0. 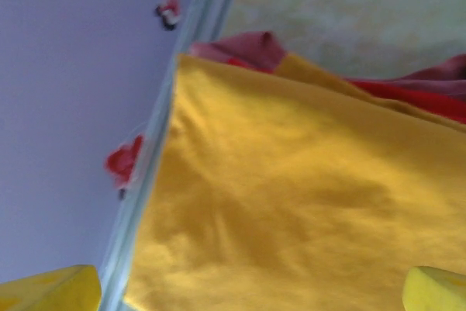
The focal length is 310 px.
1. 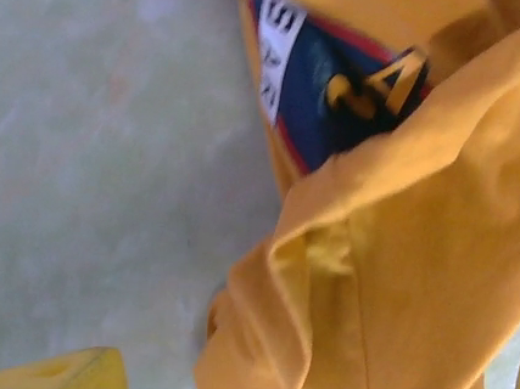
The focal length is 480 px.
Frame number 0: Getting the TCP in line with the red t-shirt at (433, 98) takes 12.2 centimeters to the right and 1.4 centimeters up.
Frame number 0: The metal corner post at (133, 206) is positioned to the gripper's left.
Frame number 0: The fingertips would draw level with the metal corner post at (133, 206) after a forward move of 22.5 centimeters.
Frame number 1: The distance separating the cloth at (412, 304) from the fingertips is 6.8 centimeters.
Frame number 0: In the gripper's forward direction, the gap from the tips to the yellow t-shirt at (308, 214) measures 8.2 centimeters.
